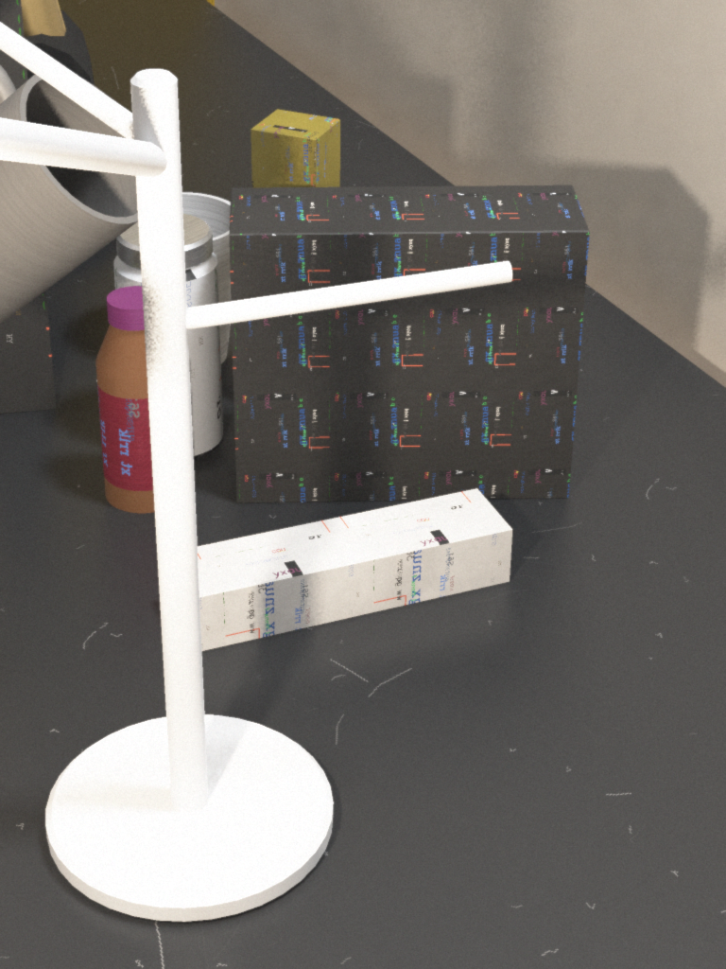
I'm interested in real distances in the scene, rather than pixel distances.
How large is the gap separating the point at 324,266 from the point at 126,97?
71.9 centimetres

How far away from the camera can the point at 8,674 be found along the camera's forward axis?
957 millimetres

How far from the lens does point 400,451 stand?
1084 mm

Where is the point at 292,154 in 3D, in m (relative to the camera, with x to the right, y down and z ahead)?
(-0.041, -0.191, 1.087)

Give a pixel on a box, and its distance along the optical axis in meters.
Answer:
[407, 359], 1.053 meters

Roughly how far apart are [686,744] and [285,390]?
12.06 inches

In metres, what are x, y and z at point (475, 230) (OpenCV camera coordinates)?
(0.061, -0.137, 1.016)

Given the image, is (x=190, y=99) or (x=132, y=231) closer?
(x=132, y=231)

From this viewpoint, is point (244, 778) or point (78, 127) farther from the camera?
point (244, 778)

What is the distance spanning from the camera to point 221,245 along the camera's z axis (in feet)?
3.886

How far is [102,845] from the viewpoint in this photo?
0.829 meters

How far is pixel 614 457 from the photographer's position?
1.148 metres

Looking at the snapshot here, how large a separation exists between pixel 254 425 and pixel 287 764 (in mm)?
255

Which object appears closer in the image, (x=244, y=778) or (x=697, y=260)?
(x=244, y=778)

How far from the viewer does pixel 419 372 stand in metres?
1.058

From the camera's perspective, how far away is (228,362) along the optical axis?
4.093 ft

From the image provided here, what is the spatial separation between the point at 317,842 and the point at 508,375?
1.092 feet

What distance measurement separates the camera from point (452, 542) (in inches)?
39.43
